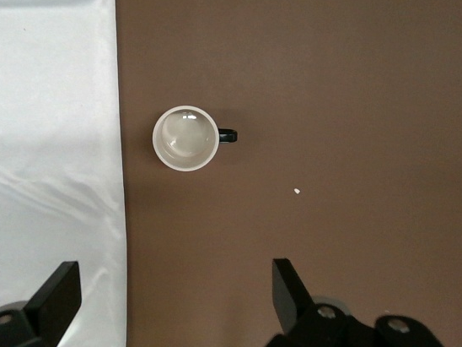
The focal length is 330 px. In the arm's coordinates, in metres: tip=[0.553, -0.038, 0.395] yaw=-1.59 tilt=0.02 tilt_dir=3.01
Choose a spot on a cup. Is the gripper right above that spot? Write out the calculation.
Cup: pixel (188, 136)
Where the gripper would land: (190, 150)
Error right in the image ~ -0.002 m
Error up in the image ~ 0.024 m
Image right, in the arm's axes = (cos(yaw), sin(yaw)) = (cos(-1.59), sin(-1.59)) = (-0.019, -1.000)
Image up, in the arm's axes = (-sin(yaw), cos(yaw)) = (1.000, -0.019)
Move = error right * image right + error up * image up = -0.002 * (-0.019, -1.000) + 0.024 * (1.000, -0.019) = (0.024, 0.002) m
Goal = tip + move = (0.553, -0.038) + (0.024, 0.002) = (0.577, -0.036) m
Length of the move = sqrt(0.024**2 + 0.002**2) = 0.024 m
Lined up (within 0.02 m)? 0.024 >= 0.02, so no
